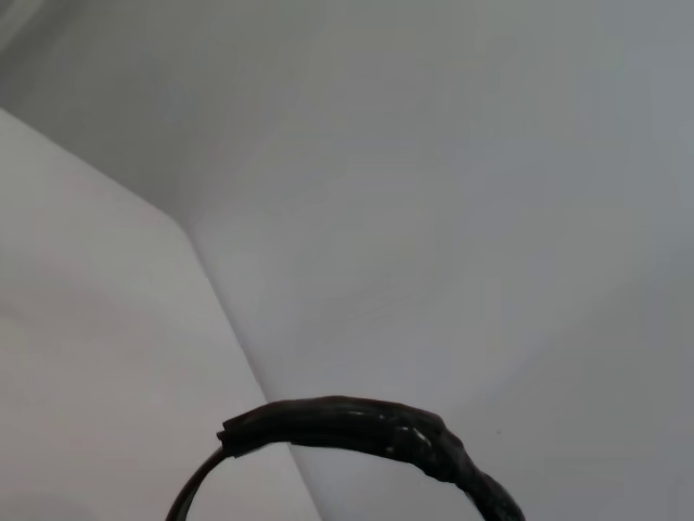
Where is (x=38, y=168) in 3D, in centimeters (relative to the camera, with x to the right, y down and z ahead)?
(-28.0, -8.3, 58.8)

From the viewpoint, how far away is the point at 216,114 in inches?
33.21

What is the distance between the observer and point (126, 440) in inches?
15.91

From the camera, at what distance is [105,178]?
2.316 feet

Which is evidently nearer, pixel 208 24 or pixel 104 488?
pixel 104 488

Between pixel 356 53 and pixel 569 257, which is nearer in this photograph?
pixel 569 257

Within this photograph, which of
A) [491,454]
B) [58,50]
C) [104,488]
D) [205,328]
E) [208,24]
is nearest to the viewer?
[104,488]

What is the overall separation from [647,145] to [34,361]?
0.454 m

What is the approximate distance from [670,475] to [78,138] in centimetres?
93.3

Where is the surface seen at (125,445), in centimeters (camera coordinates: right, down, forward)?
(-13.8, 11.1, 40.0)

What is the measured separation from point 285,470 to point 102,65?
2.621ft

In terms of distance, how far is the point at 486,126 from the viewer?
0.600 metres

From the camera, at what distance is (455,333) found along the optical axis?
541mm

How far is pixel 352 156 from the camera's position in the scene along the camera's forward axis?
68.1 centimetres

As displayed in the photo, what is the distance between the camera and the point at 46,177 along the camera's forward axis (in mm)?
589

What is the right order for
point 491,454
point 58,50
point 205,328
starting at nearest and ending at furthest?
point 491,454
point 205,328
point 58,50

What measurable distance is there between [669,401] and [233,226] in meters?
0.481

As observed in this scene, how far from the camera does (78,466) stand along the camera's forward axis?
0.355 m

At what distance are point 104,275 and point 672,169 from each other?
449 mm

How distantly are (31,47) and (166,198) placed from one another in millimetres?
526

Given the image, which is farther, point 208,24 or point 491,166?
point 208,24

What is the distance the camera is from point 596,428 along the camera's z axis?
45.5 centimetres

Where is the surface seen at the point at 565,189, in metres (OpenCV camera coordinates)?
(0.171, -0.059, 0.534)
